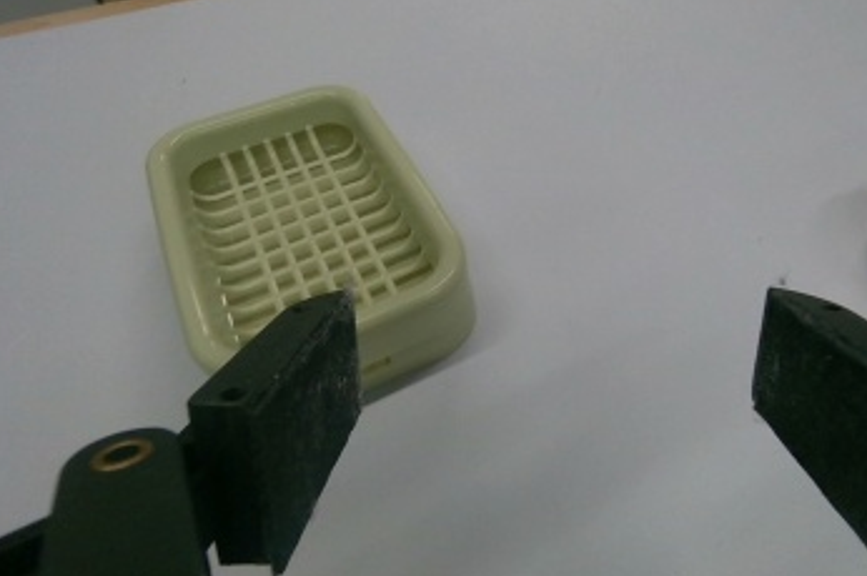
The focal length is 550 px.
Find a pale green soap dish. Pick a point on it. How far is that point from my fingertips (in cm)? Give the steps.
Where the fingertips would meet: pixel (547, 326), depth ≈ 11.4 cm
Pale green soap dish: pixel (299, 216), depth ≈ 19.8 cm
Forward = object depth - fingertip depth = 19.8 - 11.4 = 8.4 cm
Right of the fingertips ≈ -8.3 cm
Down from the fingertips ≈ -3.5 cm
Straight-line distance = sqrt(forward^2 + right^2 + down^2) = sqrt(8.4^2 + (-8.3)^2 + (-3.5)^2) = 12.3 cm
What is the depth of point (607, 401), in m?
0.173
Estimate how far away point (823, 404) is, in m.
0.081
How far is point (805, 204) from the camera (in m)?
0.226
